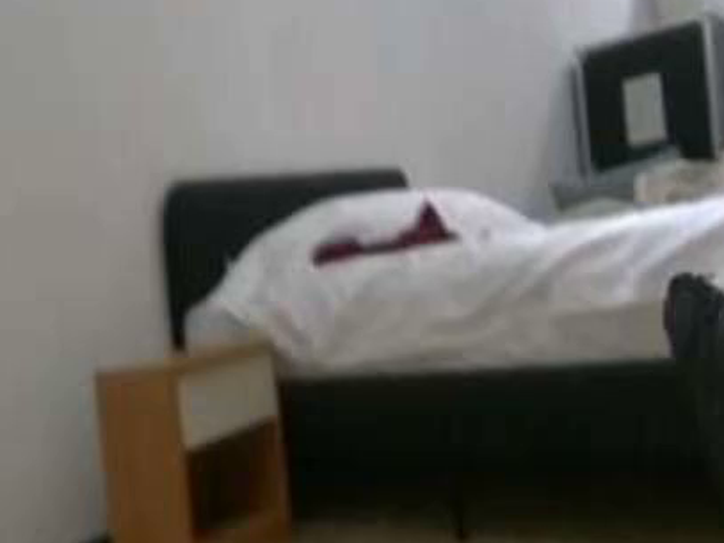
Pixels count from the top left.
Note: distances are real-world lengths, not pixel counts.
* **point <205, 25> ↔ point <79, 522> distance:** 1.40 meters
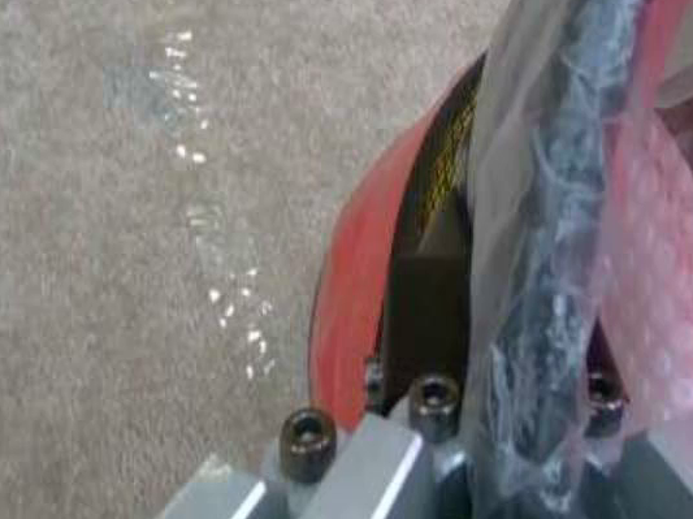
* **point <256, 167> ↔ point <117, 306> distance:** 0.14 meters
